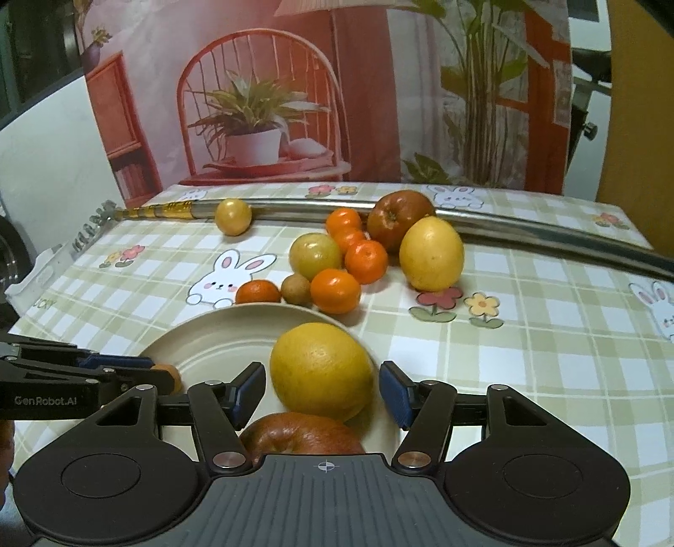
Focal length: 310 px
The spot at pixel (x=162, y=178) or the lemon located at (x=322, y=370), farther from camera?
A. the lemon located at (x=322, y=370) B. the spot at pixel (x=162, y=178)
B
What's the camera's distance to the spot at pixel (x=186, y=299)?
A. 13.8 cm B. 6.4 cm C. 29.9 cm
C
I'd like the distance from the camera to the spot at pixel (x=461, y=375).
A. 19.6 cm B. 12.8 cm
A
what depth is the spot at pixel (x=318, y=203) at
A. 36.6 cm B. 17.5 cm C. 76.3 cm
A
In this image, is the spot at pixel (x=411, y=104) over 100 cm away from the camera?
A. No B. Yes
A
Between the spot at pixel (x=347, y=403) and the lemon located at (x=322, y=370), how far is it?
1.8 cm
